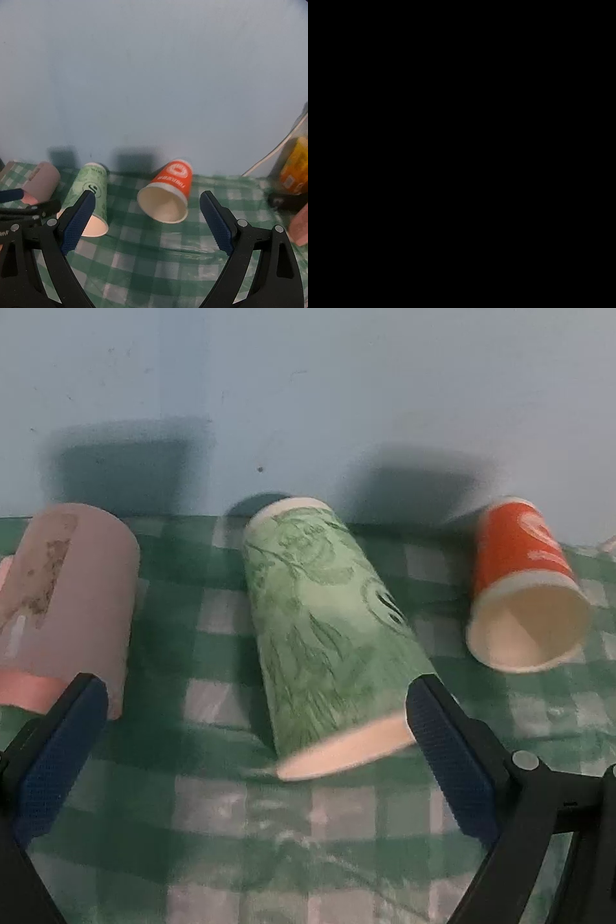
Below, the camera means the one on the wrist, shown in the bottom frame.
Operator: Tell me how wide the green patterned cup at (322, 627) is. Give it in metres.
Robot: ~0.065 m.
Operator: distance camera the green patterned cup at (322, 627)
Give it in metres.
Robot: ~0.153 m.
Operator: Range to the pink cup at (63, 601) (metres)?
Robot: ~0.149 m.
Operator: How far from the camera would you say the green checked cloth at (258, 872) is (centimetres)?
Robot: ~14.9 cm.
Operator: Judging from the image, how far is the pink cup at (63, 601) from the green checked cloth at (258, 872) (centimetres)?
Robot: ~15.5 cm.
